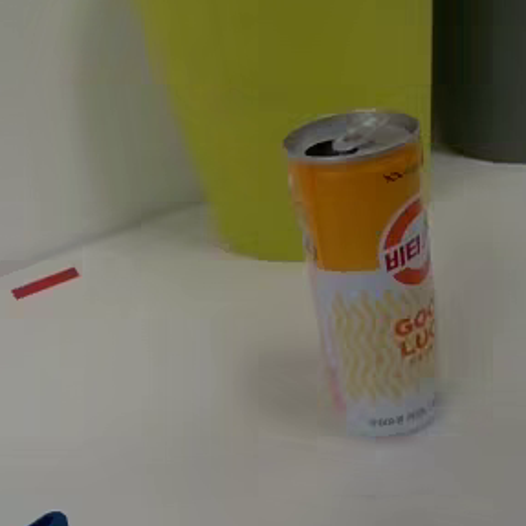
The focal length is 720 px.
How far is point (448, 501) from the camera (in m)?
0.28
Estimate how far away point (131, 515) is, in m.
0.31
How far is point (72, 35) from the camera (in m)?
0.48
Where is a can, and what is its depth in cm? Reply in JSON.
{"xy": [367, 272], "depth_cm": 27.4}
